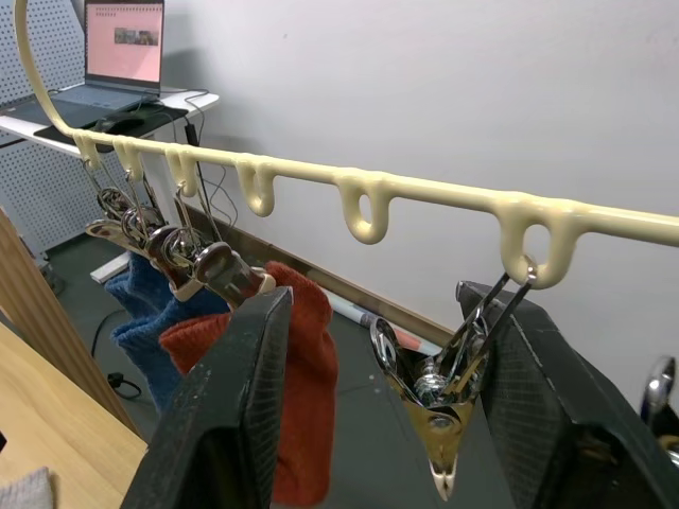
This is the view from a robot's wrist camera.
[request] Tell me the depth offset from the surface at (x=21, y=296) to the surface at (x=14, y=168). Use cm. Leave out the unit.
[reply] 87.2
[request] Could you estimate how far the small metal clip seen at (x=440, y=388) is from the camera? Use cm. Leave out the unit.
[reply] 8.5
[request] I wonder if the surface at (x=41, y=375) is further away from the camera than the surface at (x=115, y=41).
[reply] No.
[request] Is the distance from the camera to the surface at (x=122, y=33) greater than the distance to the surface at (x=620, y=22)?
[reply] Yes.
[request] Not the pixel distance, the real one: how far is the small metal clip seen at (x=440, y=388) from the surface at (x=620, y=22)? Use cm. Leave out the unit.
[reply] 73.5
[request] Does the surface at (x=538, y=20) fall at a range of less than 32 centimetres from the camera?
[reply] No.
